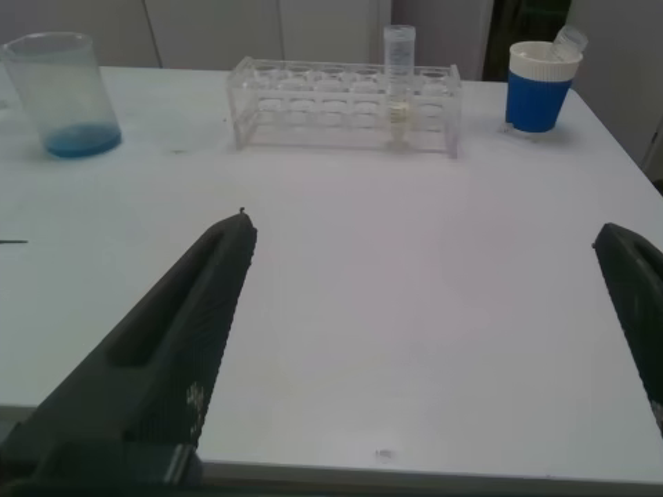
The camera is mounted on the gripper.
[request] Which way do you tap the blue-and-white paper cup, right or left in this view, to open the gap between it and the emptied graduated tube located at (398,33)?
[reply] Right
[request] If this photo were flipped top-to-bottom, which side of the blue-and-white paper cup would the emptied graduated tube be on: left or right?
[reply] Left
